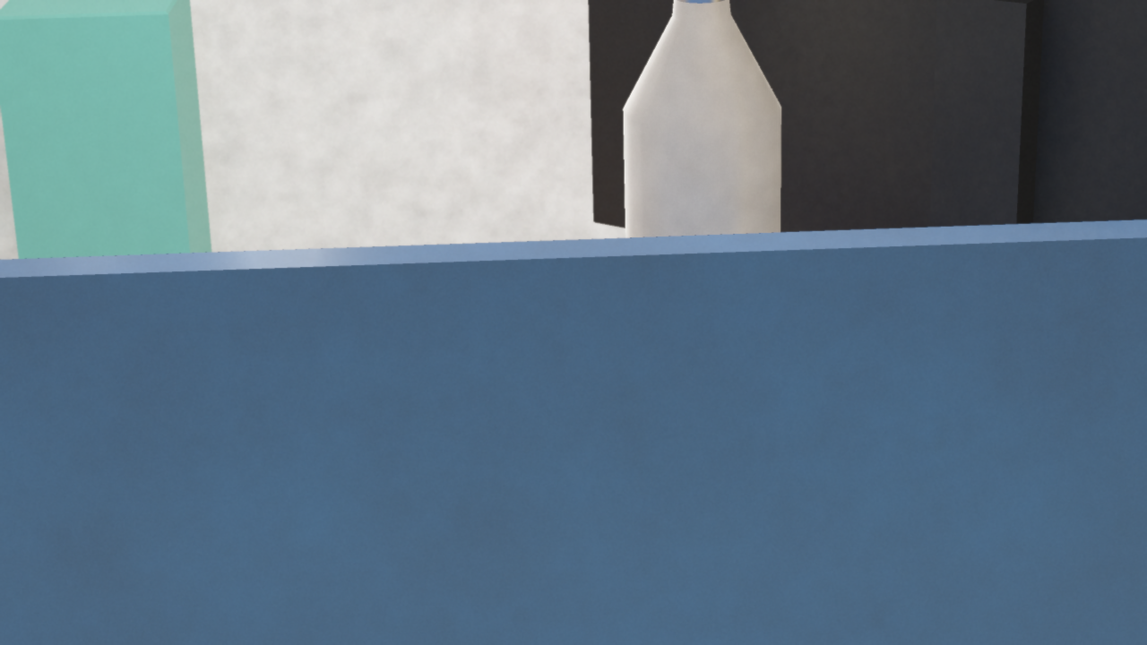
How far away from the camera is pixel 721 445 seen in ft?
2.656

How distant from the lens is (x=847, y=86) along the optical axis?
1372 mm

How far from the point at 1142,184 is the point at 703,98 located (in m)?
0.269

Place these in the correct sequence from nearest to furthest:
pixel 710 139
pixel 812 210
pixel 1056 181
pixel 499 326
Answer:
pixel 499 326 < pixel 710 139 < pixel 1056 181 < pixel 812 210

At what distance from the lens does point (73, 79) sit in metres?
3.136

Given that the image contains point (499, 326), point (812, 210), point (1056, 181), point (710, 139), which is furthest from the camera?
point (812, 210)

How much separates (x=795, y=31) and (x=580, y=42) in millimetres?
2521

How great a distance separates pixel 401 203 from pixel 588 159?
338mm

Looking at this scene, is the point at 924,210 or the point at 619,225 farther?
the point at 619,225

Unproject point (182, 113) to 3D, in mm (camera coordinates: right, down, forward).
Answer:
(-560, -300, 3204)

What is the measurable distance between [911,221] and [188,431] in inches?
26.71

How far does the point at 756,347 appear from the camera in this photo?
0.796m

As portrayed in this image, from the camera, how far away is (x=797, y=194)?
1.416 meters

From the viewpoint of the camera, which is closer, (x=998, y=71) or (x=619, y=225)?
(x=998, y=71)

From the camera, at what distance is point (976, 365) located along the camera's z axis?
802 millimetres

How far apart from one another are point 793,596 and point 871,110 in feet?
1.944

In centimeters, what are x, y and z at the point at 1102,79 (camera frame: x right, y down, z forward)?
(30.2, -13.9, 127.6)

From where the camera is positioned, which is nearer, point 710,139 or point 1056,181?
point 710,139

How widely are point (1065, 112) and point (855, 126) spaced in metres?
0.138

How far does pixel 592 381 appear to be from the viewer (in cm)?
79.9

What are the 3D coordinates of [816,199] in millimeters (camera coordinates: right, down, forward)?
(153, -78, 1409)

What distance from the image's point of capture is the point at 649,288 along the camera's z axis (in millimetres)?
787

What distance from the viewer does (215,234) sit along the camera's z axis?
3896mm
